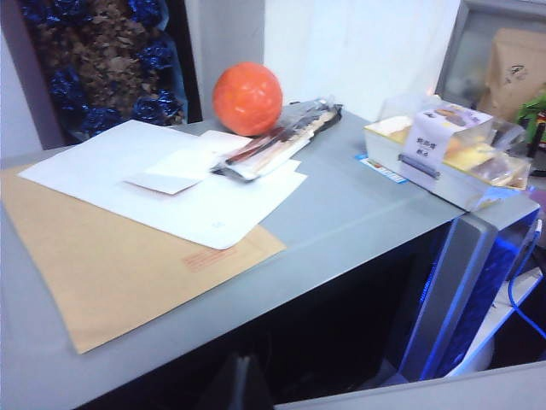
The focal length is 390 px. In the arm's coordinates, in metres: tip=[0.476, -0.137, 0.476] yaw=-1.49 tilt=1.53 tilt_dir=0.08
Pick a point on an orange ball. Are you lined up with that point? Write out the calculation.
Orange ball: pixel (246, 98)
Going straight down, the gripper lands: below the picture
Gap right in the picture ≈ -0.027 m
Gap up in the picture ≈ 0.320 m
Picture right, in the arm's axes = (cos(yaw), sin(yaw)) = (cos(-1.49), sin(-1.49)) = (0.081, -0.997)
Picture up, in the arm's axes = (-sin(yaw), cos(yaw)) = (0.997, 0.081)
Move = gap right * picture right + gap up * picture up = -0.027 * (0.081, -0.997) + 0.320 * (0.997, 0.081) = (0.317, 0.053) m
Target = tip + move = (0.476, -0.137) + (0.317, 0.053) = (0.793, -0.084) m
Distance to move = sqrt(0.317^2 + 0.053^2) = 0.321 m
Lined up (within 0.02 m)? 0.321 >= 0.02, so no
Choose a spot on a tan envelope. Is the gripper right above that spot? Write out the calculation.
Tan envelope: pixel (111, 255)
Going straight down, the gripper lands: below the picture
Gap right in the picture ≈ -0.105 m
Gap up in the picture ≈ 0.141 m
Picture right, in the arm's axes = (cos(yaw), sin(yaw)) = (cos(-1.49), sin(-1.49)) = (0.081, -0.997)
Picture up, in the arm's axes = (-sin(yaw), cos(yaw)) = (0.997, 0.081)
Move = gap right * picture right + gap up * picture up = -0.105 * (0.081, -0.997) + 0.141 * (0.997, 0.081) = (0.132, 0.116) m
Target = tip + move = (0.476, -0.137) + (0.132, 0.116) = (0.608, -0.021) m
Distance to move = sqrt(0.132^2 + 0.116^2) = 0.176 m
Lined up (within 0.02 m)? 0.176 >= 0.02, so no
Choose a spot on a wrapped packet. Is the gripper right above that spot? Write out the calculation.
Wrapped packet: pixel (278, 142)
Going straight down, the gripper lands: below the picture
Gap right in the picture ≈ 0.004 m
Gap up in the picture ≈ 0.311 m
Picture right, in the arm's axes = (cos(yaw), sin(yaw)) = (cos(-1.49), sin(-1.49)) = (0.081, -0.997)
Picture up, in the arm's axes = (-sin(yaw), cos(yaw)) = (0.997, 0.081)
Move = gap right * picture right + gap up * picture up = 0.004 * (0.081, -0.997) + 0.311 * (0.997, 0.081) = (0.310, 0.021) m
Target = tip + move = (0.476, -0.137) + (0.310, 0.021) = (0.786, -0.116) m
Distance to move = sqrt(0.310^2 + 0.021^2) = 0.311 m
Lined up (within 0.02 m)? 0.311 >= 0.02, so no
